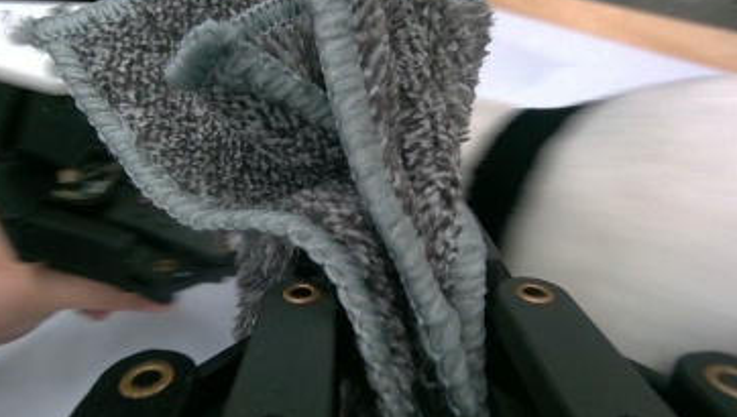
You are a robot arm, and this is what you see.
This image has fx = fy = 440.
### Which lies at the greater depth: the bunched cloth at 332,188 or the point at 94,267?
The point at 94,267

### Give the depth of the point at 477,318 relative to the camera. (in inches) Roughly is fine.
3 in

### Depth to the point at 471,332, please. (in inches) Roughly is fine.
3 in

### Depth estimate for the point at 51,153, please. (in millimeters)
148 mm

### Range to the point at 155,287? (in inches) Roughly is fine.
6 in

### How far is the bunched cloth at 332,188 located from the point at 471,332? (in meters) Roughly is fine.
0.04 m

